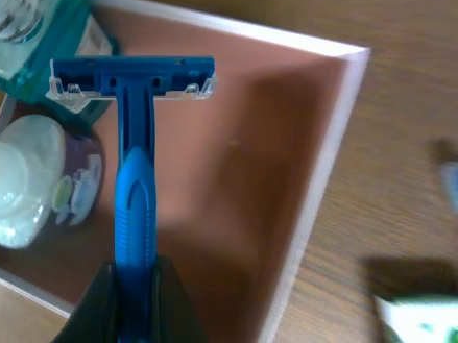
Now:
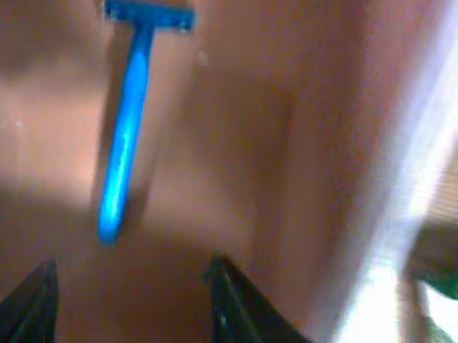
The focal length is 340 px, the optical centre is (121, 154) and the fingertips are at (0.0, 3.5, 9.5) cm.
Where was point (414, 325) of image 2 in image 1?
[376, 330]
